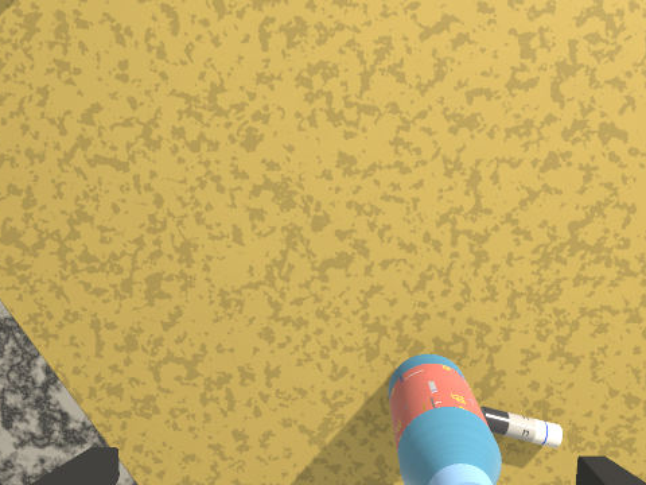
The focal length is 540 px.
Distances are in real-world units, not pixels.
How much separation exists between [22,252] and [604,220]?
350 mm

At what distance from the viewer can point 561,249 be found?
318 millimetres

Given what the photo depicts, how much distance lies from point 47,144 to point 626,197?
1.116 ft

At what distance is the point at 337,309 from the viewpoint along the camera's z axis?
0.332m

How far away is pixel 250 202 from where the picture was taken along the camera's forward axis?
0.322 meters

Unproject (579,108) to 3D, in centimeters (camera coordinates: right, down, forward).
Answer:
(14.7, -7.7, 30.3)

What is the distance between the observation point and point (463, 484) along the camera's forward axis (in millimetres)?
223

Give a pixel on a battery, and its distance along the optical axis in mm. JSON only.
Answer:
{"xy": [522, 427], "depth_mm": 326}

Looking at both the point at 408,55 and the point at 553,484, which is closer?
the point at 408,55

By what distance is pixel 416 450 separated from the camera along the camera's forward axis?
252 mm

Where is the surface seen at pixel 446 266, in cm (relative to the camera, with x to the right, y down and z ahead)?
(7.5, 1.4, 32.3)

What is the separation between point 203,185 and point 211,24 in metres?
0.090

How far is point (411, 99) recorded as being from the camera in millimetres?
307

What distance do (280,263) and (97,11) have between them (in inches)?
6.86

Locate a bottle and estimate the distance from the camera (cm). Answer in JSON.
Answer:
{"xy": [440, 426], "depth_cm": 25.3}

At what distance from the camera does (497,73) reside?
11.89 inches

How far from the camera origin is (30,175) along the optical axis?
325mm

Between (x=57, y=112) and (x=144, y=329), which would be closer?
(x=57, y=112)
